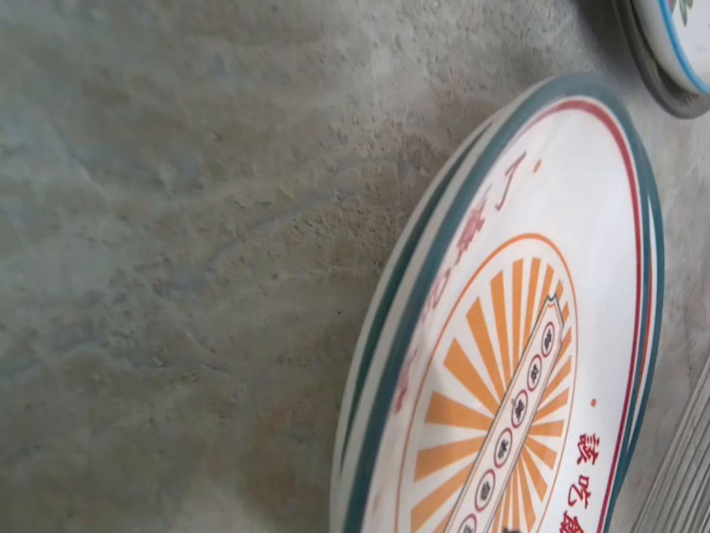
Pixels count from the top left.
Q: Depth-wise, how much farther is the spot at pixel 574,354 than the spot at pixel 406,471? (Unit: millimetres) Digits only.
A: 63
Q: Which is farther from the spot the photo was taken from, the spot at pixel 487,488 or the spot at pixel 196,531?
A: spot at pixel 487,488
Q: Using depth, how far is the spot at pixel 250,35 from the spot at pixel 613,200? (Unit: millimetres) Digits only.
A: 136
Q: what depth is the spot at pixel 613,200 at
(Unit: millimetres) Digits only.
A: 157
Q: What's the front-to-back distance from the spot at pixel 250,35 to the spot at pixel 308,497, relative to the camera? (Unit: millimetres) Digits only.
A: 21
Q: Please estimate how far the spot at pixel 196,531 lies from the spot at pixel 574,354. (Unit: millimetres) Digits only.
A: 147
